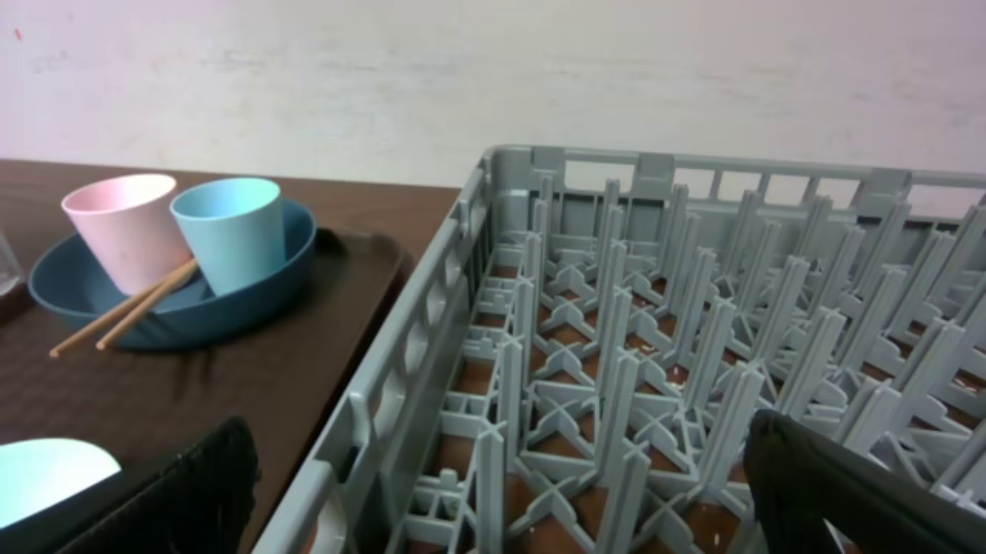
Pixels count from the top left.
1. Would a 10 cm advance of the TCP along its approach vector fall short of the blue plate seen at (x=196, y=317)?
A: Yes
B: No
A: Yes
2. How far apart are the jaw tips and the pinkish-white cup seen at (x=117, y=210)?
A: 37.6 cm
B: 68.7 cm
A: 37.6 cm
3. For the blue plate seen at (x=196, y=317), what's the left/right correction for the gripper?
A: right by 19.9 cm
B: left by 19.9 cm
B: left by 19.9 cm
